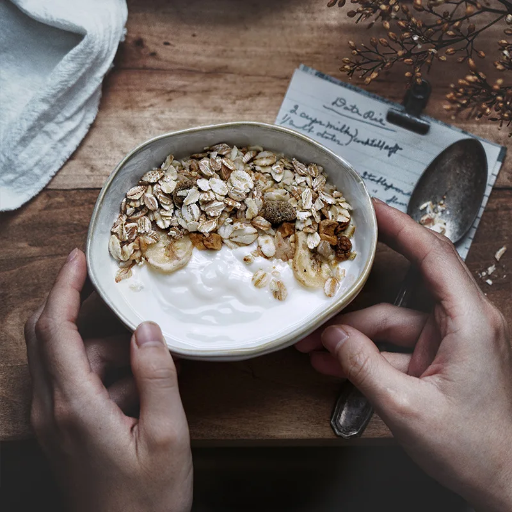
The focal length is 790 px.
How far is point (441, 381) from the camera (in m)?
0.387
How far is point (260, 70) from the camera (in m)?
0.458
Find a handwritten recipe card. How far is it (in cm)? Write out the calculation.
Position in the image: (374, 138)
Edge pixels: (287, 92), (487, 198)
Apparent span = √((487 - 287)² + (198 - 92)²) = 226 px
True span ≈ 13.2 cm
Depth = focal length · true span / apparent span = 790 · 13.2 / 226 = 46.1 cm
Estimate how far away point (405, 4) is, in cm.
45.6
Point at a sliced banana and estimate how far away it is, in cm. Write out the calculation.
Position in the image: (308, 264)
Edge pixels: (295, 235), (319, 287)
Apparent span = √((319 - 295)² + (287 - 235)²) = 57 px
True span ≈ 2.9 cm
Depth = focal length · true span / apparent span = 790 · 2.9 / 57 = 40.2 cm
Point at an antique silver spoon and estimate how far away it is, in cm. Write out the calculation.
Position in the image: (456, 218)
Edge pixels: (341, 436), (474, 139)
Apparent span = √((474 - 341)² + (436 - 139)²) = 325 px
True span ≈ 18.6 cm
Depth = focal length · true span / apparent span = 790 · 18.6 / 325 = 45.2 cm
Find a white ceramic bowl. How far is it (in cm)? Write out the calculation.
Position in the image: (250, 335)
Edge pixels: (89, 242), (376, 240)
Apparent span = √((376 - 89)² + (242 - 240)²) = 287 px
True span ≈ 14.3 cm
Depth = focal length · true span / apparent span = 790 · 14.3 / 287 = 39.4 cm
